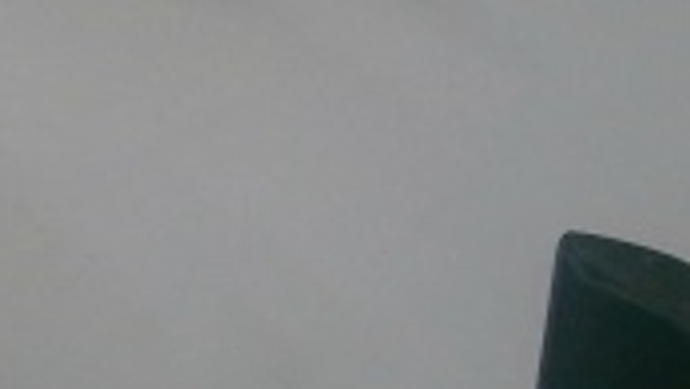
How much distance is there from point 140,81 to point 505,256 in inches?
4.79

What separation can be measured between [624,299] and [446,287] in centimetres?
15.3

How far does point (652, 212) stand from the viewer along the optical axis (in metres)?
0.29

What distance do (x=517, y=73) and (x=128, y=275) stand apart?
0.557ft

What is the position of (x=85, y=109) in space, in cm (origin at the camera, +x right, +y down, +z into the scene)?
(-7.9, -2.6, 25.5)

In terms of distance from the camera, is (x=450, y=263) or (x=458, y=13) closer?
(x=450, y=263)

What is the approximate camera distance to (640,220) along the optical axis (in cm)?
28.3

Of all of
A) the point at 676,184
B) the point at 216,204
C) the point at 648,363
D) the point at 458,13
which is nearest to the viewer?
the point at 648,363

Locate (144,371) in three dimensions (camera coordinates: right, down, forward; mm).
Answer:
(-47, 42, 197)

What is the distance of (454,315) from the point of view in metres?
0.24

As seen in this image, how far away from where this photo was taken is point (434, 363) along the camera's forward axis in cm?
22.3

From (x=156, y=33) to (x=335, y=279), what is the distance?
11.4 cm

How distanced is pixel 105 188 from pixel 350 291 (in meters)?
0.07

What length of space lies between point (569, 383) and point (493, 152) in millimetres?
196

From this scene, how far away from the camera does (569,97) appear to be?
1.055 feet

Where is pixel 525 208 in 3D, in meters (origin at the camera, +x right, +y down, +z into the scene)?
(0.051, 0.004, 0.273)

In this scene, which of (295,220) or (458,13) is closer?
(295,220)

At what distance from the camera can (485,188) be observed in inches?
10.82

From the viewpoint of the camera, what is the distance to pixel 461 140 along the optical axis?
0.29m

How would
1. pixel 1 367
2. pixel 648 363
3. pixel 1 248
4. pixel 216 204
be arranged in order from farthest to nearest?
pixel 216 204
pixel 1 248
pixel 1 367
pixel 648 363

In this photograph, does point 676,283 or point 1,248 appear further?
point 1,248

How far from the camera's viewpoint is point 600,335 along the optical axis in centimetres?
9.2

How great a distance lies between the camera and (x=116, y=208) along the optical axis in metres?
0.23
